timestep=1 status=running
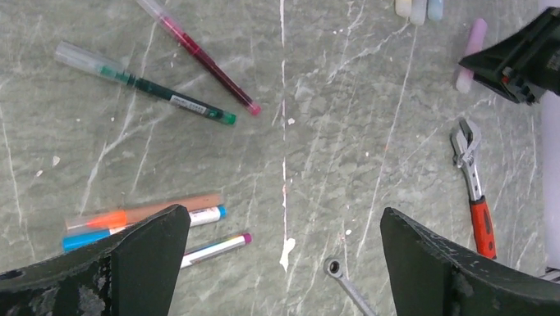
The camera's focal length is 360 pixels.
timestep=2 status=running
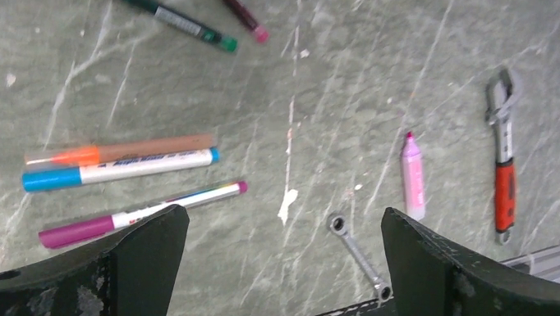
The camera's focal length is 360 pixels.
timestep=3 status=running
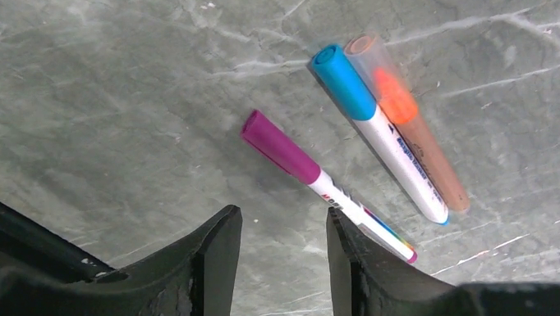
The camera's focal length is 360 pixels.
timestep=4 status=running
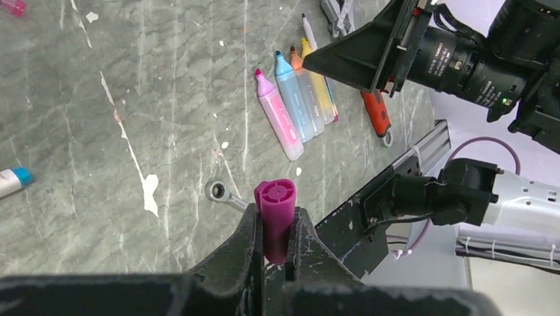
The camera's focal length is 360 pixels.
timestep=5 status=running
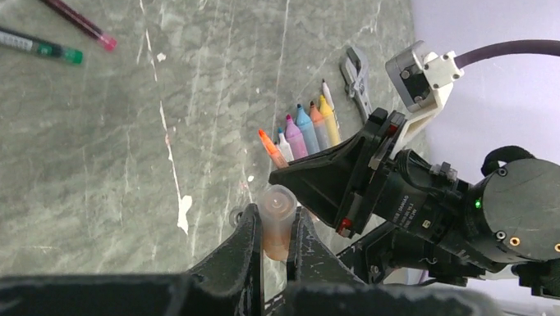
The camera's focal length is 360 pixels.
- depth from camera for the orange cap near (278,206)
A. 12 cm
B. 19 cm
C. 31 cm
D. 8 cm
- A. 12 cm
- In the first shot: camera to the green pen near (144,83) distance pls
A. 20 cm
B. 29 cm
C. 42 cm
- B. 29 cm
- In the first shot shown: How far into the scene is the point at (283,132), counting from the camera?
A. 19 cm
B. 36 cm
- B. 36 cm
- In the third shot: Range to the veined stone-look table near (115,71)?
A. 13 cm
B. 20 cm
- A. 13 cm
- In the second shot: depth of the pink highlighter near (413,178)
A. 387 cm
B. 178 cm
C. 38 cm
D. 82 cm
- C. 38 cm
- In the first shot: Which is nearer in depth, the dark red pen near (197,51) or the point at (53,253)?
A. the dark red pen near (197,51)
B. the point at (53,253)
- B. the point at (53,253)
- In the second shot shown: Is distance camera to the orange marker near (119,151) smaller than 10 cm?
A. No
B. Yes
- A. No
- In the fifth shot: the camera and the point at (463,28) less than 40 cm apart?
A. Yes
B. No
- B. No
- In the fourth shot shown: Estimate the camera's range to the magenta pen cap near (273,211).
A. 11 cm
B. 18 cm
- A. 11 cm
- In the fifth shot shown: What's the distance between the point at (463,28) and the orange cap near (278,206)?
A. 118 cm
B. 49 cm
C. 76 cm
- C. 76 cm
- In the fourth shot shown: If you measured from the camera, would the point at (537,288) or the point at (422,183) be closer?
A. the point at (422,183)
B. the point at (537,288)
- A. the point at (422,183)
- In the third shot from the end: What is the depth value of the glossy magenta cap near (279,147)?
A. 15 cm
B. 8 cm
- A. 15 cm
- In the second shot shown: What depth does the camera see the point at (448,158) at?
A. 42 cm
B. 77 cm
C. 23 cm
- A. 42 cm
